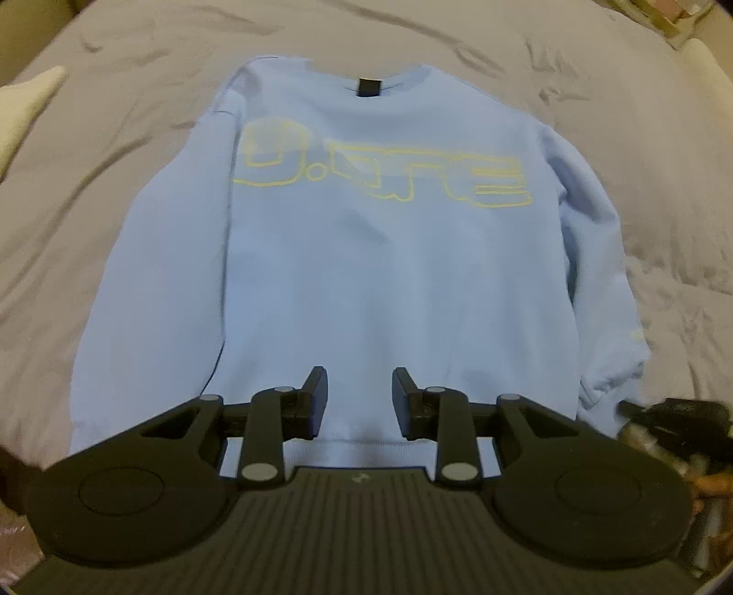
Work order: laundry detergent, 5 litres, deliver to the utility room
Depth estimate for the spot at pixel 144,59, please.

30.6 centimetres

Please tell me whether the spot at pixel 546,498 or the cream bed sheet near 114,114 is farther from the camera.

the cream bed sheet near 114,114

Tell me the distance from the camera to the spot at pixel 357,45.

34.8 centimetres

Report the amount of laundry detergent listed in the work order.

5 litres

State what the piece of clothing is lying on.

a beige sheet

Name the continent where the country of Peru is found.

South America

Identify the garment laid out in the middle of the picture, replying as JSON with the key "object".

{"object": "light blue sweatshirt"}

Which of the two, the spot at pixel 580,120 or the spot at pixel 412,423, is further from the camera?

the spot at pixel 580,120

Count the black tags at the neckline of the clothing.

one

